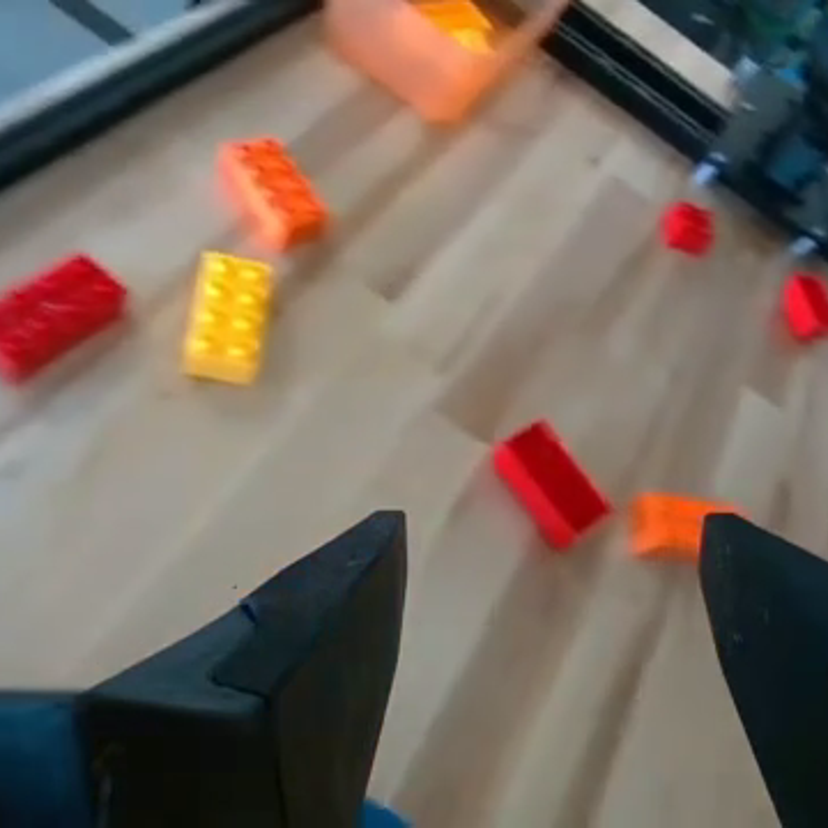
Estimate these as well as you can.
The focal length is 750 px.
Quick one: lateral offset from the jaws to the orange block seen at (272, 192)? Something like 13.8 cm left.
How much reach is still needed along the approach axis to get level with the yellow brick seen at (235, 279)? The yellow brick seen at (235, 279): 28.1 cm.
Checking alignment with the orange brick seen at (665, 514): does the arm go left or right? Right, as far as I can tell.
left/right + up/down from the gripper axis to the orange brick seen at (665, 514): Move the gripper 8.2 cm right and 13.5 cm down.
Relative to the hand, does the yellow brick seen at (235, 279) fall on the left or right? From what I can see, left.
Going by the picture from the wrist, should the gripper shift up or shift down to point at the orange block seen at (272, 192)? Up, in the image.
